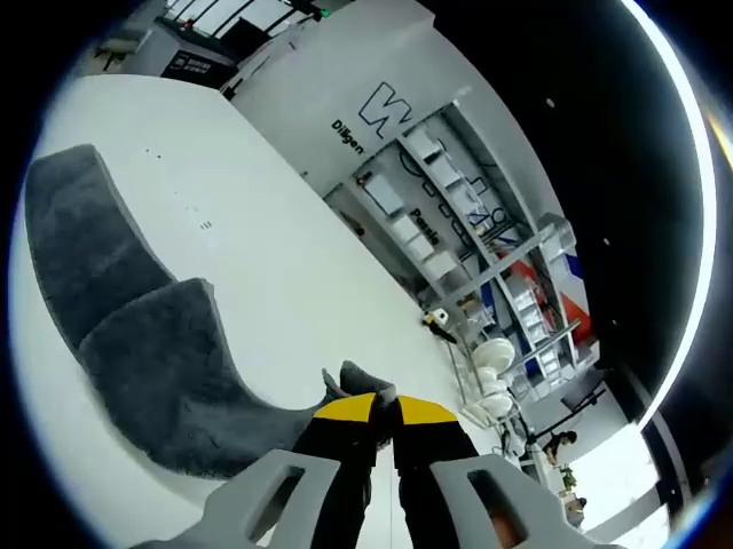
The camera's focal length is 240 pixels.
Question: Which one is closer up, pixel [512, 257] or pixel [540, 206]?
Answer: Pixel [512, 257]

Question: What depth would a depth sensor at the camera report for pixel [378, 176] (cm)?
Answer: 204 centimetres

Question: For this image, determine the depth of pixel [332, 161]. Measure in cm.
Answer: 224 centimetres

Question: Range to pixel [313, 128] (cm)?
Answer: 204 centimetres

